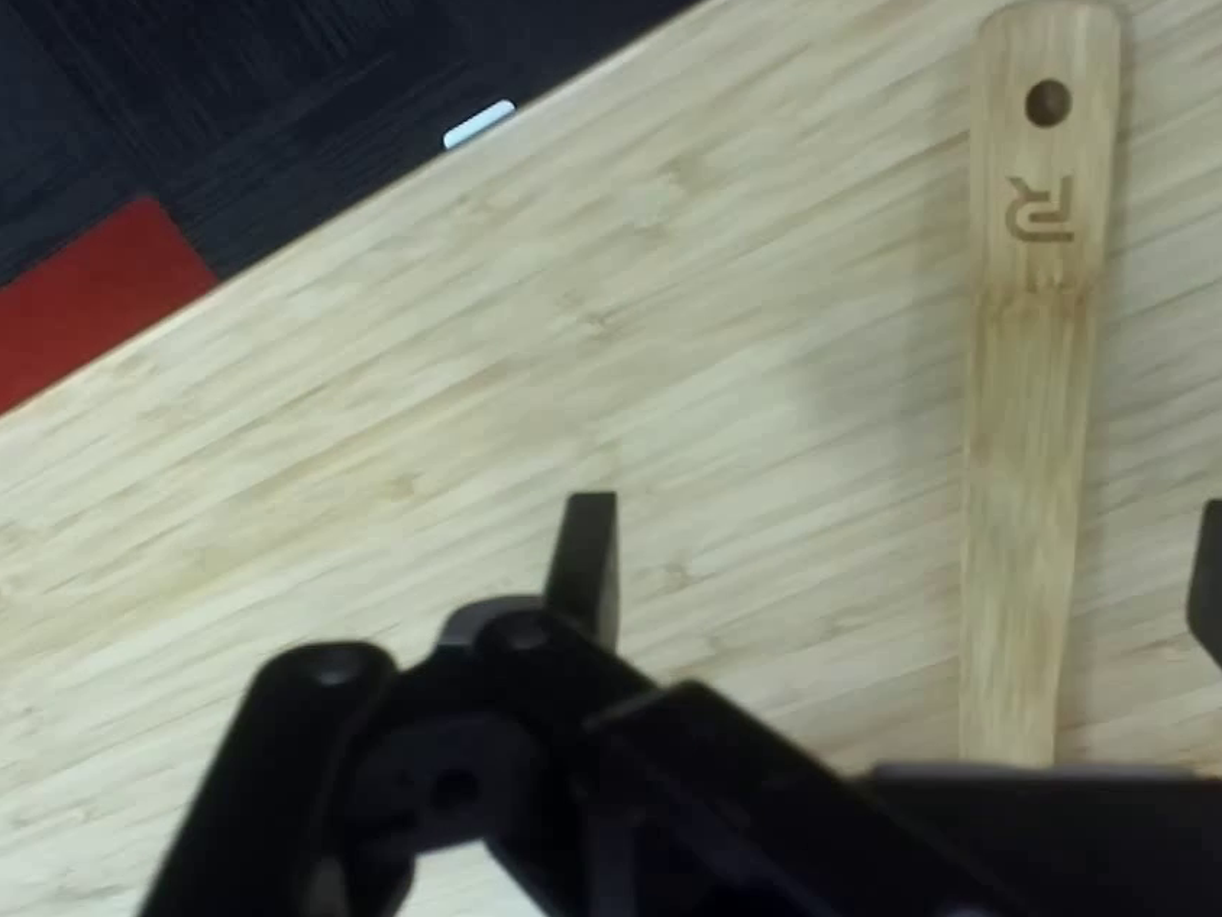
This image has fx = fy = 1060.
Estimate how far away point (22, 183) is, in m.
1.095
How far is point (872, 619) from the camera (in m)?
0.256
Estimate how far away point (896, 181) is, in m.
0.206
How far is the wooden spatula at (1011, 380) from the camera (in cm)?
19.3
